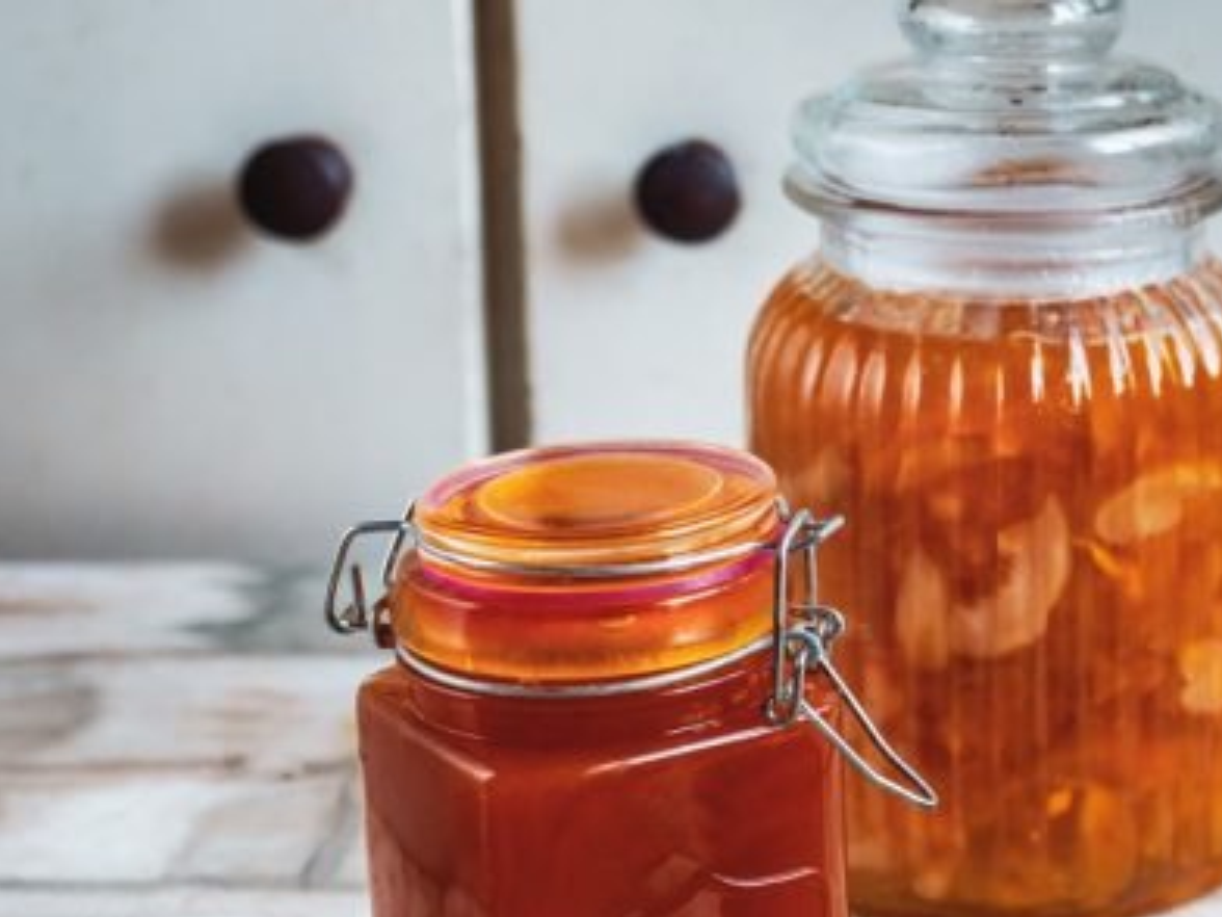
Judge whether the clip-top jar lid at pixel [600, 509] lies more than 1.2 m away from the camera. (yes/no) no
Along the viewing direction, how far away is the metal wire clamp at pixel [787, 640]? 0.768 m
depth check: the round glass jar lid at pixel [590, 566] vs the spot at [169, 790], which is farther the spot at [169, 790]
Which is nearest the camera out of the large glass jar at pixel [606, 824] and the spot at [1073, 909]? the large glass jar at pixel [606, 824]
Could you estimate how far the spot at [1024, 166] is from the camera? 0.860 m
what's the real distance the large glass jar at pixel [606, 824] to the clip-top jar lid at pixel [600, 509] 0.060 m
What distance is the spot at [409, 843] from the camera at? 0.769 m
